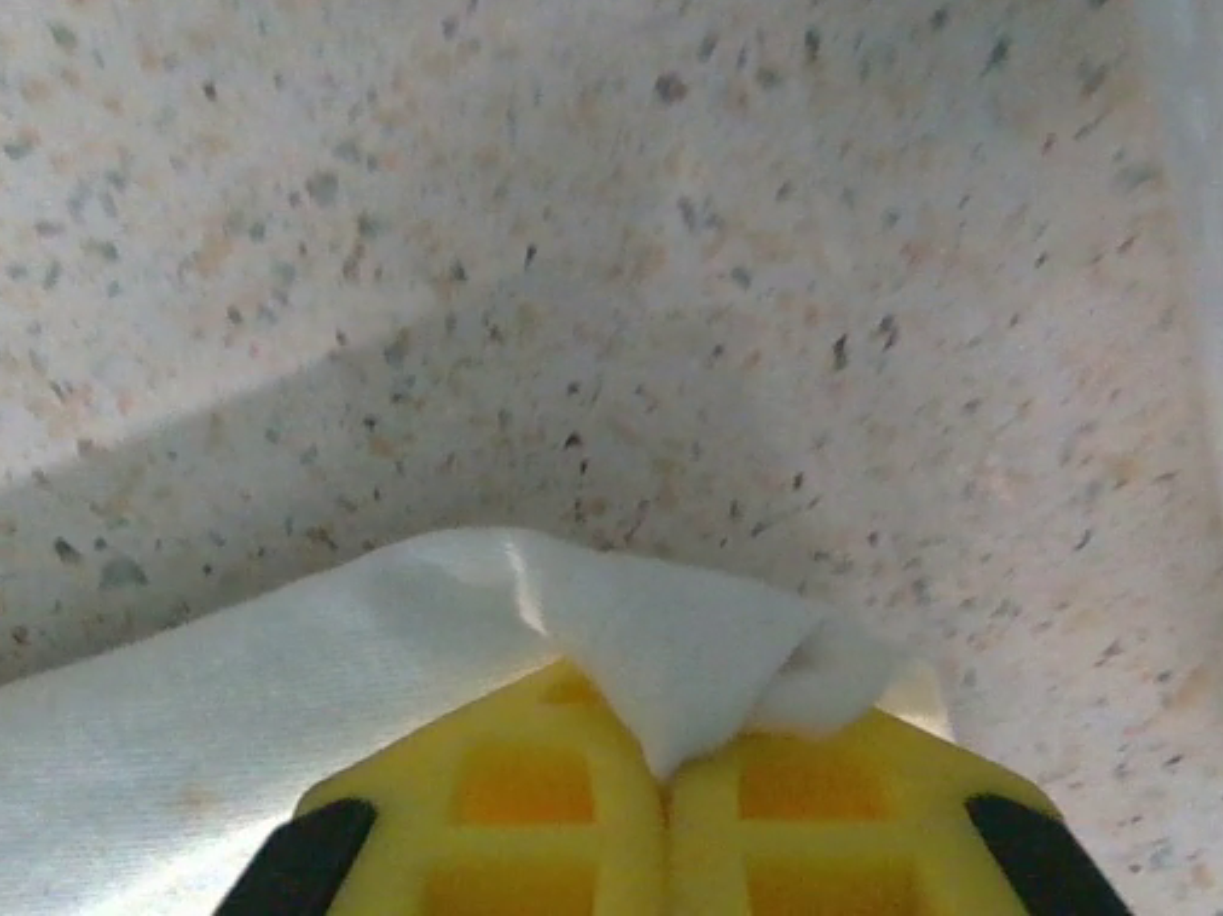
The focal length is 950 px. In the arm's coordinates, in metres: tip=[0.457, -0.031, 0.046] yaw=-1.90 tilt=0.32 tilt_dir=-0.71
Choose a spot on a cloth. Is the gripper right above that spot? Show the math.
Cloth: at (105, 784)
Where the gripper would land: (637, 573)
Offset right in the image ≈ -0.064 m
Offset up in the image ≈ -0.018 m
Image right, in the arm's axes = (cos(yaw), sin(yaw)) = (cos(-1.90), sin(-1.90)) = (-0.323, -0.946)
Image up, in the arm's axes = (-sin(yaw), cos(yaw)) = (0.946, -0.323)
Move = offset right * image right + offset up * image up = -0.064 * (-0.323, -0.946) + (-0.018) * (0.946, -0.323) = (0.004, 0.066) m
Target = tip + move = (0.457, -0.031) + (0.004, 0.066) = (0.461, 0.035) m
Length of the move = sqrt(0.004^2 + 0.066^2) = 0.066 m
Lined up (within 0.02 m)? 0.066 >= 0.02, so no
